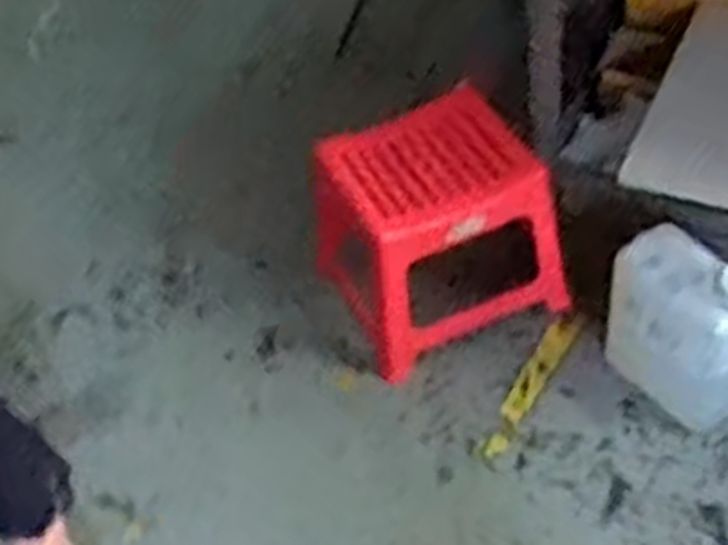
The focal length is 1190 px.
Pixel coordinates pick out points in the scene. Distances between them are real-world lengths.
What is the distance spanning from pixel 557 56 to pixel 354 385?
0.525m

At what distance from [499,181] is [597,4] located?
0.252m

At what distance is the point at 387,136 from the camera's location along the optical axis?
1.604 metres

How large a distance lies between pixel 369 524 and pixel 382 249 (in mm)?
363

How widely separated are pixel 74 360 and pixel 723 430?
0.941 meters

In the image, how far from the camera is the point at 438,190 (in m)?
1.599

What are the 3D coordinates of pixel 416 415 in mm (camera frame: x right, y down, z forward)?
(72, 199, 1635)

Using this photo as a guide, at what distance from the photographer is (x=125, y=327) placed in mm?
1854

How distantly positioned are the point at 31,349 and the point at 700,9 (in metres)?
1.055

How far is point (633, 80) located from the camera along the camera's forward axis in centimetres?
163.2

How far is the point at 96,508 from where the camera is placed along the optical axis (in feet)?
5.184

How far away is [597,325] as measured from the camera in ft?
5.406

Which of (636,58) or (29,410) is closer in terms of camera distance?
(636,58)

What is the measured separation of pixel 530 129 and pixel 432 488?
19.57 inches

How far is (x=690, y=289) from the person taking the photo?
1411 millimetres

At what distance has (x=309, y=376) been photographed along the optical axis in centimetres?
168.4

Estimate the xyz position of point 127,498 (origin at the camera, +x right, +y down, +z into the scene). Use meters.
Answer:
(-0.319, 0.306, 1.588)

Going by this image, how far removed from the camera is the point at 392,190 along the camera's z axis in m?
1.588

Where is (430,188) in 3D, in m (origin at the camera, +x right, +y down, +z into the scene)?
(0.089, -0.111, 1.599)

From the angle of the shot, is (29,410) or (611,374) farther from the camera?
(29,410)
